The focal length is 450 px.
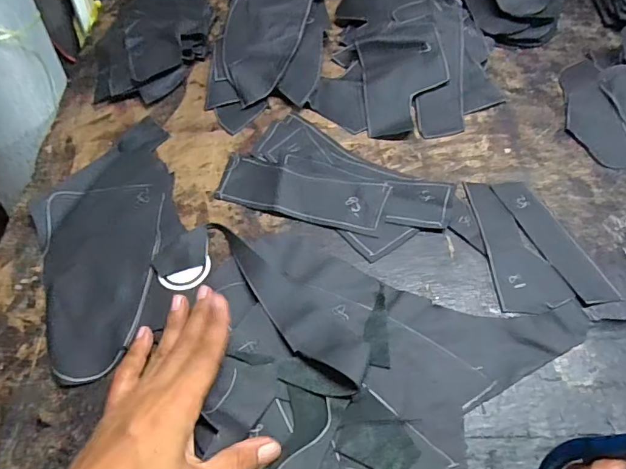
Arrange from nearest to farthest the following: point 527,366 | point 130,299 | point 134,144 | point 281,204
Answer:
point 527,366 → point 130,299 → point 281,204 → point 134,144

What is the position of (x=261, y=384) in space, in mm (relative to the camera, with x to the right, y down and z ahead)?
(-33, 97, 293)

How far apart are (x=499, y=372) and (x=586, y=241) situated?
0.438ft

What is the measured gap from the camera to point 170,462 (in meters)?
0.234

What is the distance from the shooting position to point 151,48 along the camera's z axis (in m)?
0.454

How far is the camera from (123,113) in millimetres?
450

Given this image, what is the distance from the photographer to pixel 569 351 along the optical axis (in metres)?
0.307

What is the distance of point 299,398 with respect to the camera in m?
0.290

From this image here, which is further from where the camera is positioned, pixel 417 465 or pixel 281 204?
pixel 281 204

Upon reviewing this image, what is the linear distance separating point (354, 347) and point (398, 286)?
0.214 ft

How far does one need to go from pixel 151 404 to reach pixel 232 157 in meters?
0.233

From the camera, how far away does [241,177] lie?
0.394 meters

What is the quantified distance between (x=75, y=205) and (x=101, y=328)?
0.122 m

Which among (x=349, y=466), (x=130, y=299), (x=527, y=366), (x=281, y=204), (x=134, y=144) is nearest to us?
(x=349, y=466)

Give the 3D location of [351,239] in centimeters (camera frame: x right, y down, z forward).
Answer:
(3.1, 0.4, 35.9)

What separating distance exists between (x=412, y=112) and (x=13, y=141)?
1.314 ft

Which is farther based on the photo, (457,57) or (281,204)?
(457,57)

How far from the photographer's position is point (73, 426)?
292 mm

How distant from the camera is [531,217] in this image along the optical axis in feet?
1.186

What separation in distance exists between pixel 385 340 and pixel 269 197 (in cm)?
15.2

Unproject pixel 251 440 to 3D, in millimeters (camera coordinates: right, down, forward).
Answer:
(-37, 123, 270)

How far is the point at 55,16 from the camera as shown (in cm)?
54.3

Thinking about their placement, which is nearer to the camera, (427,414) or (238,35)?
(427,414)
